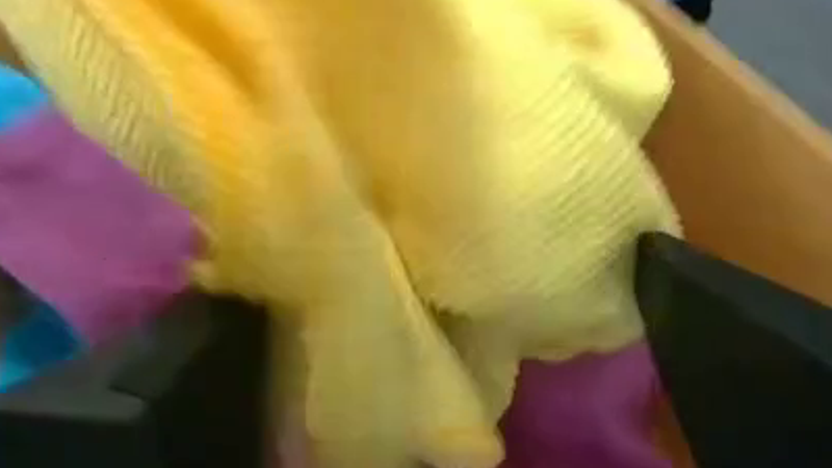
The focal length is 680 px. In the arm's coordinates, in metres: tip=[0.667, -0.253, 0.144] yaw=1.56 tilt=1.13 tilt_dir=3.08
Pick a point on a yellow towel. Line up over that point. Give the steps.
Yellow towel: at (367, 115)
Spot straight below the gripper: (473, 258)
Error right in the image ≈ -0.019 m
Error up in the image ≈ 0.005 m
Image right, in the arm's axes = (cos(yaw), sin(yaw)) = (cos(1.56), sin(1.56)) = (0.011, 1.000)
Image up, in the arm's axes = (-sin(yaw), cos(yaw)) = (-1.000, 0.011)
Move = error right * image right + error up * image up = -0.019 * (0.011, 1.000) + 0.005 * (-1.000, 0.011) = (-0.005, -0.019) m
New position = tip + move = (0.667, -0.253) + (-0.005, -0.019) = (0.662, -0.272) m
Distance to move = sqrt((-0.005)^2 + (-0.019)^2) = 0.01965 m
Lined up to begin with (within 0.02 m)? 0.01965 < 0.02, so yes
